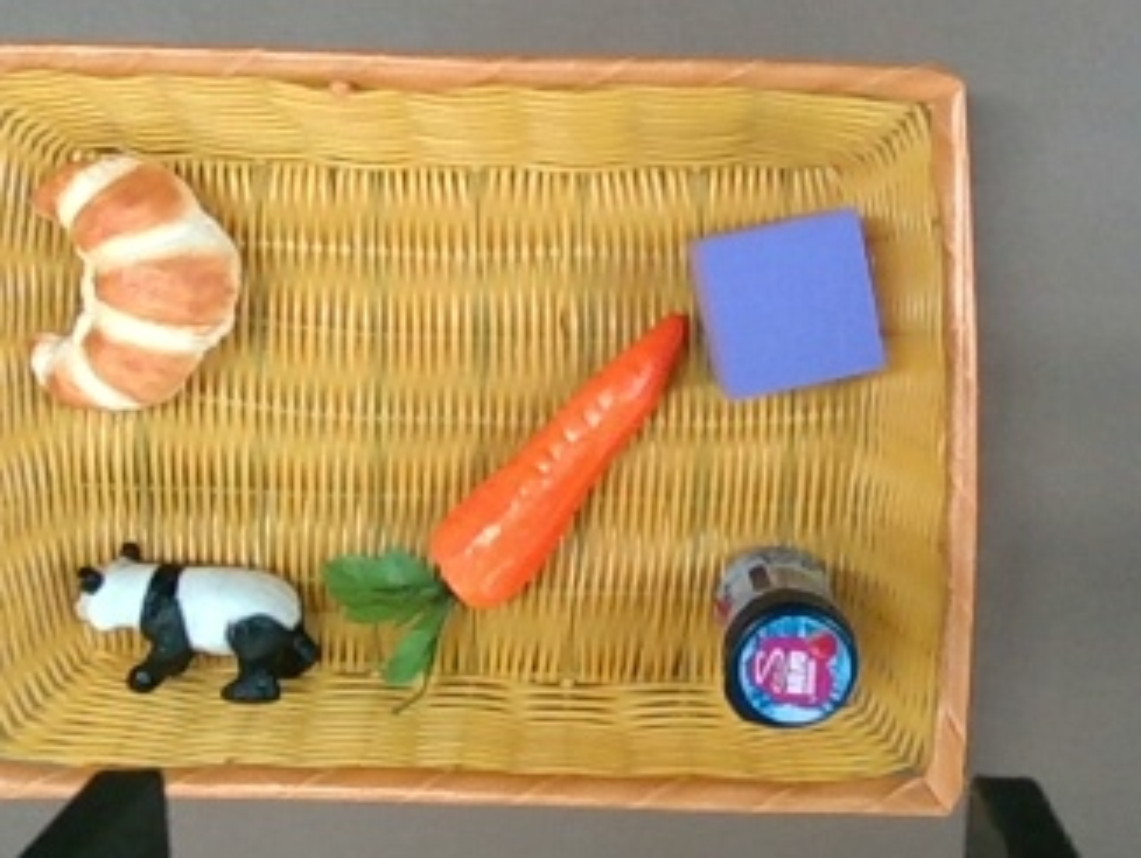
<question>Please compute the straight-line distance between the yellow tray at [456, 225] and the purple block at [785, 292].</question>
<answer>0.145 metres.</answer>
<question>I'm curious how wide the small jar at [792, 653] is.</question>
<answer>0.044 metres.</answer>
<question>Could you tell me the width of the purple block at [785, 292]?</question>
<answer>0.062 metres.</answer>
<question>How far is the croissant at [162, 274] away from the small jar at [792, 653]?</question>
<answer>0.272 metres.</answer>
